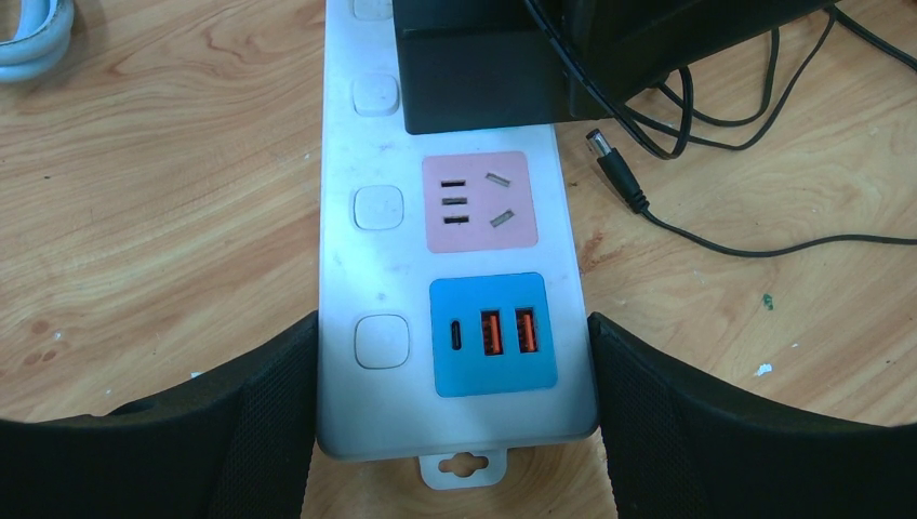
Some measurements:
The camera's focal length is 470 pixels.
Q: Express the location of the pink outlet relative to the camera as a 3D vector in m, with the axes being x forward, y left, z up.
A: (0.145, -0.004, 0.019)
Q: From the spot where the gripper fingertips meet, where is the white power strip? I want three numbers in m, along the camera axes x forward, y left, z up.
A: (-0.021, 0.002, -0.009)
